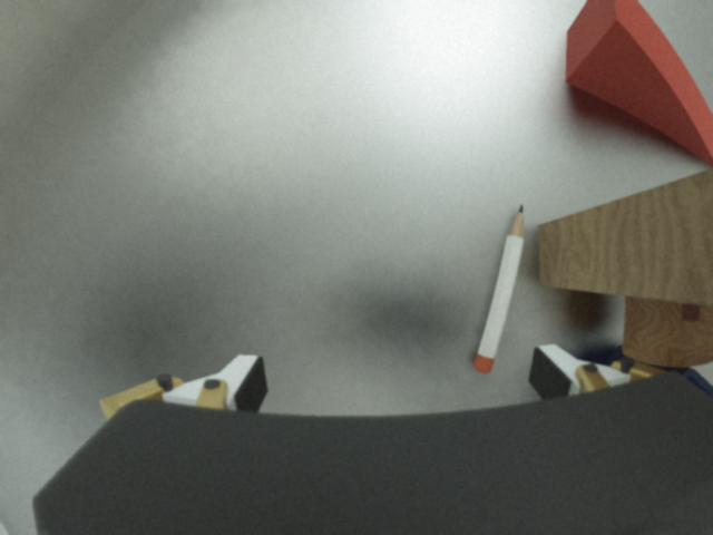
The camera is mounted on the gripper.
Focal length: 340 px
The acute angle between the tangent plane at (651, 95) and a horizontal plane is 90°.
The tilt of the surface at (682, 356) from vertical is 57°.
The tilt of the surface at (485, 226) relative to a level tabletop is 0°.
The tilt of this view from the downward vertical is 7°.
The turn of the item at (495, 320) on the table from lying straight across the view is 76°.
